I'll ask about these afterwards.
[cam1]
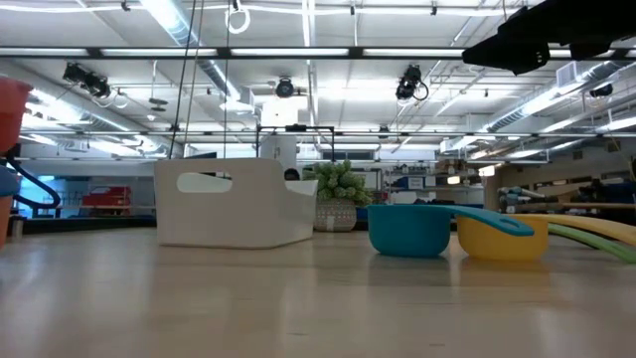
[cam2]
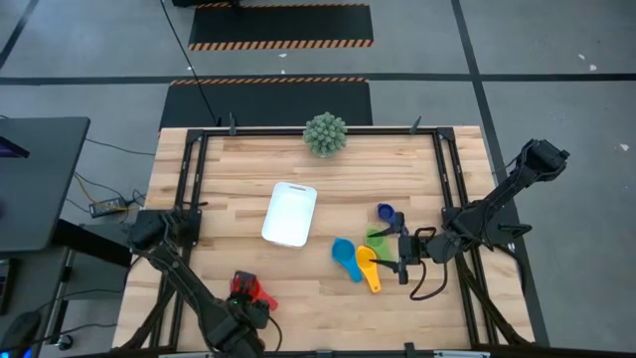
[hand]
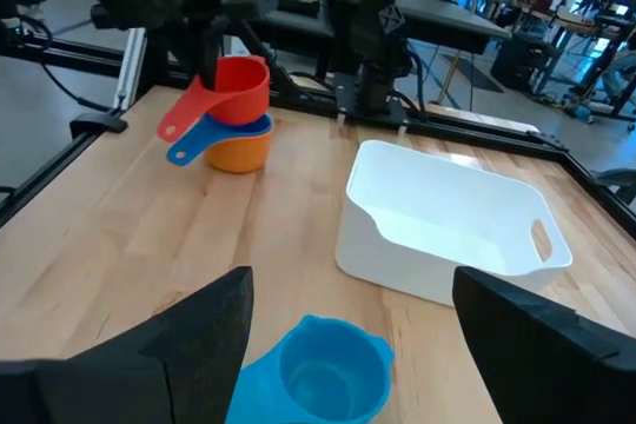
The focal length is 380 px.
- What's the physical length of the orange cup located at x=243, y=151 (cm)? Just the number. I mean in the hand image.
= 7.4
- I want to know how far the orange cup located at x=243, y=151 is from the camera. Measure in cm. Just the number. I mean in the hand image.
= 43.9
